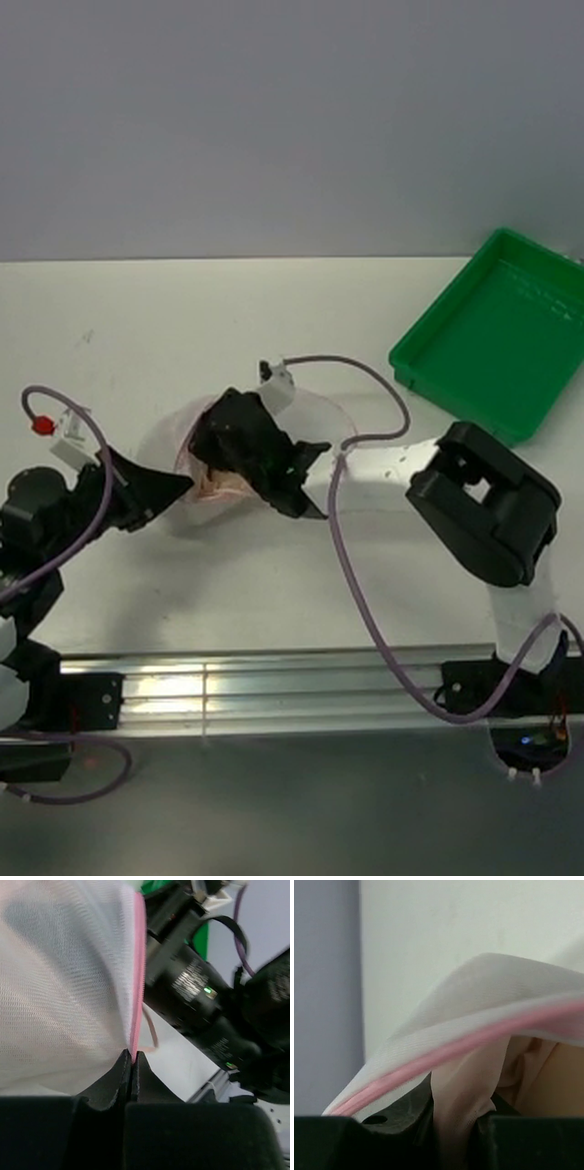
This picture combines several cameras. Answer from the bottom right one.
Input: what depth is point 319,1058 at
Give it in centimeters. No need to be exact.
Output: 55 centimeters
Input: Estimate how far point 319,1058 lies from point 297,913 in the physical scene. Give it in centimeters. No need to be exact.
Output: 27 centimeters
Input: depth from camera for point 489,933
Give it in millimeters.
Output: 257 millimeters
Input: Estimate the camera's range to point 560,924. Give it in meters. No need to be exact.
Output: 0.19 meters
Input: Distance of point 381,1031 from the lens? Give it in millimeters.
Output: 481 millimeters
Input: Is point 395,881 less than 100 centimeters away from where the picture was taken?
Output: yes
